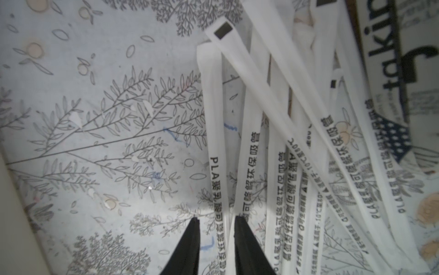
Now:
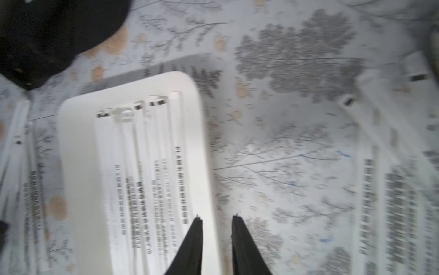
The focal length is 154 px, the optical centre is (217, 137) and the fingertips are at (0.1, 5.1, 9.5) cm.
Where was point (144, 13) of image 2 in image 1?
out of view
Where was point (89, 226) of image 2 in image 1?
out of view
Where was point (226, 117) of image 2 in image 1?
[18, 57]
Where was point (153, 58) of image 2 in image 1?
out of view
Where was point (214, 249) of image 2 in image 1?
out of view
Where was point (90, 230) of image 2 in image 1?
out of view
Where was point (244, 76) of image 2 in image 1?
out of view
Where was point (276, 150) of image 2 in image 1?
[124, 122]
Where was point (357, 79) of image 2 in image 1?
out of view
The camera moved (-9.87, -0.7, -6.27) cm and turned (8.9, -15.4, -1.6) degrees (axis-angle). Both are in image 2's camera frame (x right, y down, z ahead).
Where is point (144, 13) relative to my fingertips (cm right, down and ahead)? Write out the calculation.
Match in image 1: out of view, so can't triangulate
Depth by eye ≈ 20.4 cm
Right of the camera ≈ -9.6 cm
Down from the camera ≈ -15.3 cm
From the fingertips = (right, down, depth) - fingertips = (-9.6, -15.3, 20.4) - (0.1, 5.1, 9.5) = (-9.7, -20.4, 10.9) cm
Between the fingers? no
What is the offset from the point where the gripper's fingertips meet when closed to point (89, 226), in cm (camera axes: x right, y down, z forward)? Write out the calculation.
Match in image 1: out of view, so can't triangulate
Depth by eye ≈ 20.4 cm
Right of the camera ≈ -16.9 cm
Down from the camera ≈ 10.9 cm
From the fingertips = (right, down, depth) - fingertips = (-16.9, 10.9, 20.4) - (0.1, 5.1, 9.5) = (-17.0, 5.8, 10.9) cm
Between the fingers? no
